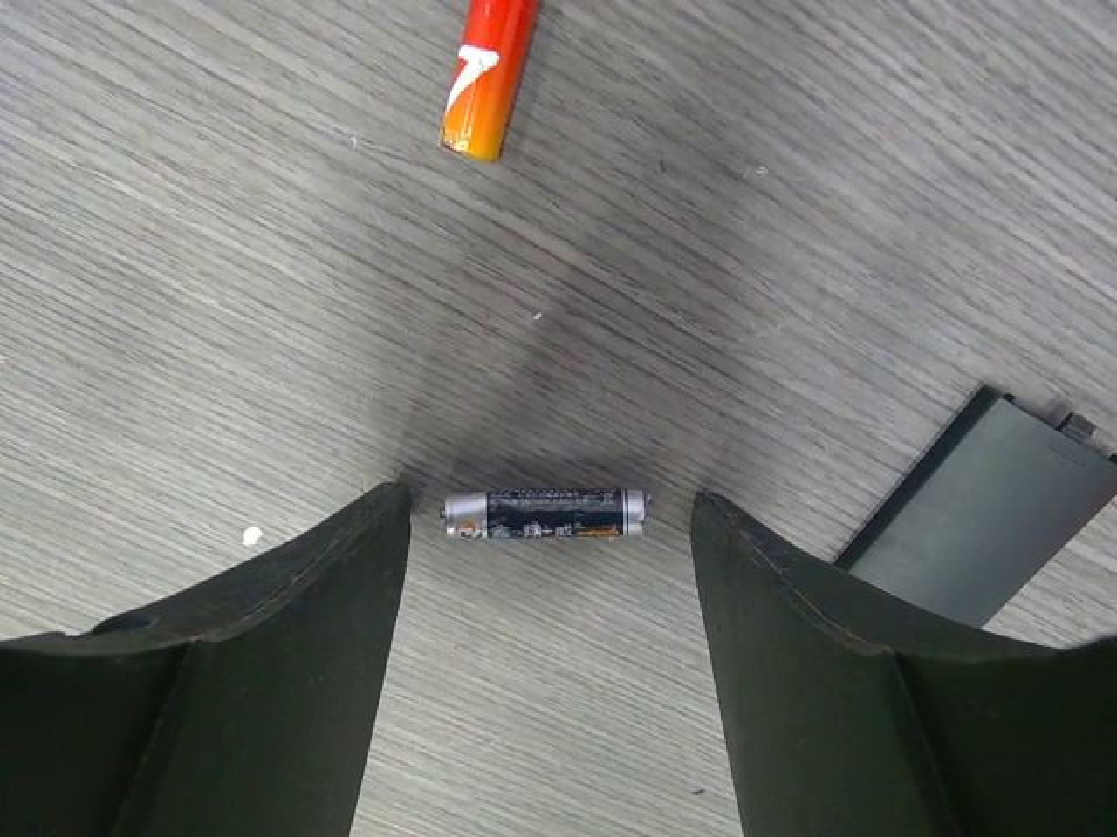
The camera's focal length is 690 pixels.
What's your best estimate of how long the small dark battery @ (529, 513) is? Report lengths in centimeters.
4.2 centimetres
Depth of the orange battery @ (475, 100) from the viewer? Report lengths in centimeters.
11.0 centimetres
